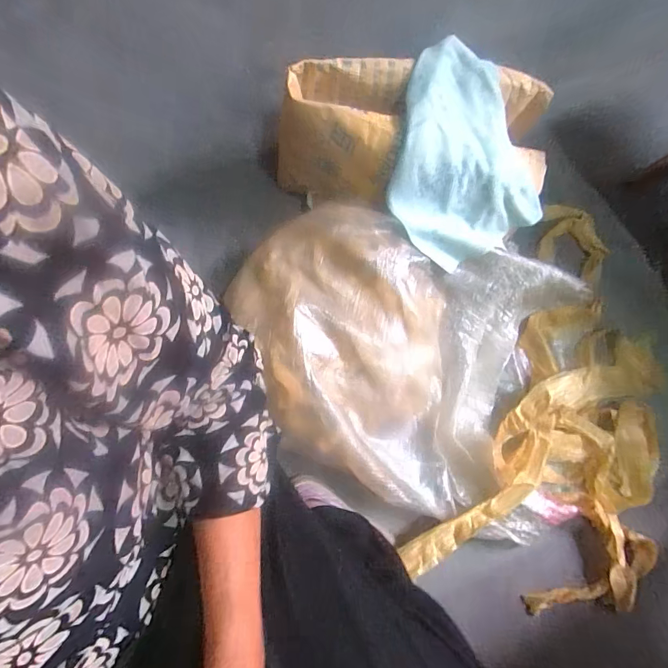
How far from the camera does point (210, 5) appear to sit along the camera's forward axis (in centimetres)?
55.3

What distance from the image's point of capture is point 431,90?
0.590 m

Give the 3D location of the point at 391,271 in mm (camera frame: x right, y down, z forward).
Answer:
(91, -97, 633)

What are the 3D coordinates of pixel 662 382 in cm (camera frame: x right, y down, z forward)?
(56.5, 8.3, 69.7)

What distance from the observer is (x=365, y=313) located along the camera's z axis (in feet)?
2.137

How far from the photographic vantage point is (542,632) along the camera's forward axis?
0.615 meters

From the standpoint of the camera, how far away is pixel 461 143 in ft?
2.065

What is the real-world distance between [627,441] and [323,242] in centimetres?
58.5

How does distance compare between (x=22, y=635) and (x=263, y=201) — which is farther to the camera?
(x=263, y=201)

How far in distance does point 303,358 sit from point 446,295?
28.0 cm

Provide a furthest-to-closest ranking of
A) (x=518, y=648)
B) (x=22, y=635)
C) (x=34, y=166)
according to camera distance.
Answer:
(x=518, y=648)
(x=22, y=635)
(x=34, y=166)

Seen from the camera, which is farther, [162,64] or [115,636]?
[162,64]

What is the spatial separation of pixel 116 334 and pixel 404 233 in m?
0.552

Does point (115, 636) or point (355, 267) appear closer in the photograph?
point (115, 636)

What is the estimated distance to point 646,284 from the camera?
882 mm

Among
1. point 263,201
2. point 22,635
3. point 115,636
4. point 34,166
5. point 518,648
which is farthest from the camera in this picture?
point 263,201

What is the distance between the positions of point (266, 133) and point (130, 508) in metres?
0.711

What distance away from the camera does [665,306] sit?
86.6 centimetres

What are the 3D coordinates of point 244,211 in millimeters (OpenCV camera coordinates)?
(-188, -259, 849)

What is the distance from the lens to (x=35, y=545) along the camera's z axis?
0.562 feet

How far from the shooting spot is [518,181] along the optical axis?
0.664 m

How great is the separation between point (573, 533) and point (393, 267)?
1.709 feet

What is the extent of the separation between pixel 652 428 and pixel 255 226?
817 mm
